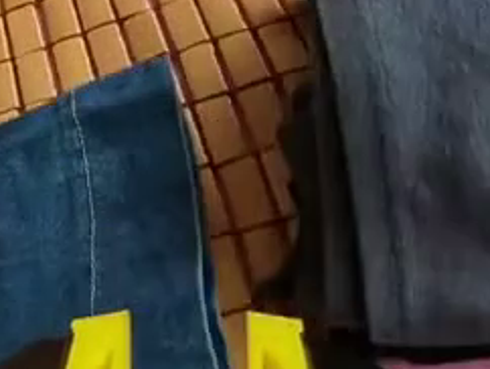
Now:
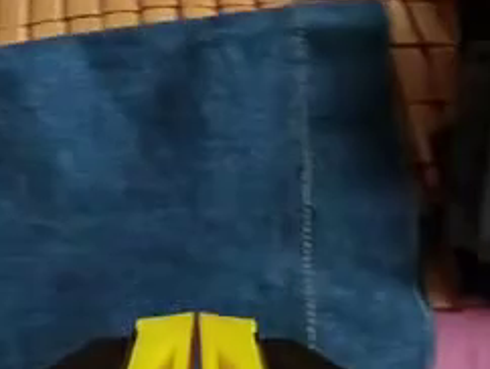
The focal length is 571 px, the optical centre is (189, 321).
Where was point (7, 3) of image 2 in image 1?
out of view
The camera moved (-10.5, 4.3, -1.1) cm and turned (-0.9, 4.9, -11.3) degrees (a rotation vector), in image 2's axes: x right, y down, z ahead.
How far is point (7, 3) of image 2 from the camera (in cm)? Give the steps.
Same point in image 1: out of view, so can't triangulate
Depth by eye ≈ 37.1 cm
